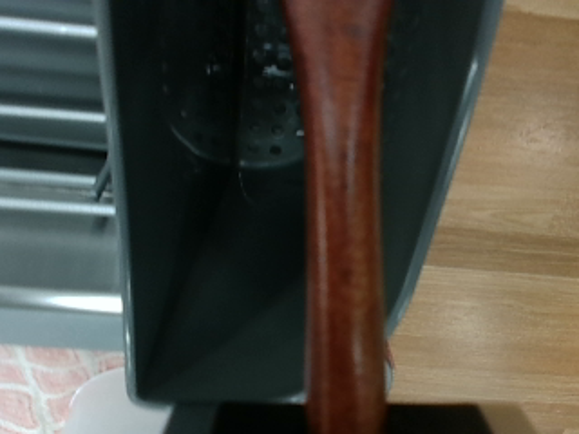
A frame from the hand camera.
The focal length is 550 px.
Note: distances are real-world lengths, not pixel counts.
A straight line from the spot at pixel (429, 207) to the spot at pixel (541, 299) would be 0.26 m long.
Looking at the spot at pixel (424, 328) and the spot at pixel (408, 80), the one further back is the spot at pixel (424, 328).
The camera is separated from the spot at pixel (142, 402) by 0.12 m.
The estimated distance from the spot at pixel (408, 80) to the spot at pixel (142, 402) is 0.09 m.
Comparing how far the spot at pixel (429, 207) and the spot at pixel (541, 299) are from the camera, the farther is the spot at pixel (541, 299).
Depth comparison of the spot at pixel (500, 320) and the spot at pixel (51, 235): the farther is the spot at pixel (500, 320).
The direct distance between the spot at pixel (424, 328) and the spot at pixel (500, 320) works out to 0.04 m.
